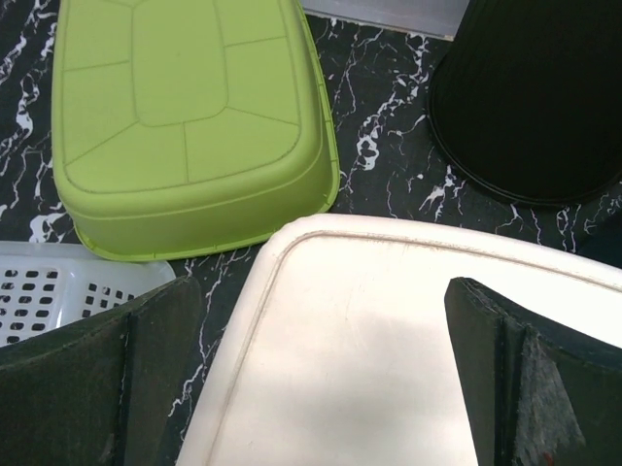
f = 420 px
[INFO] the container at pixel (369, 379) left/right of gripper: right
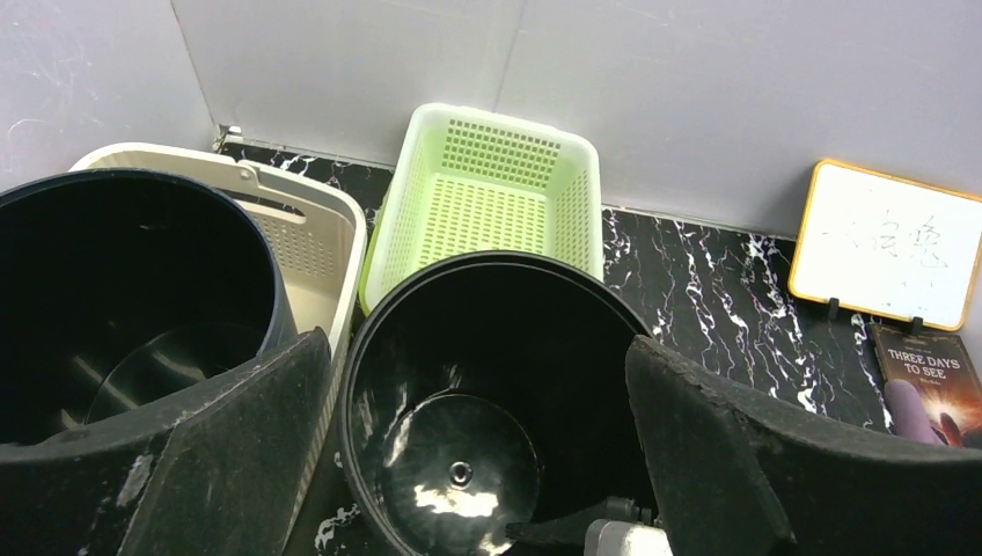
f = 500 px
[INFO] the cream basket at pixel (319, 226) left/right of gripper: left
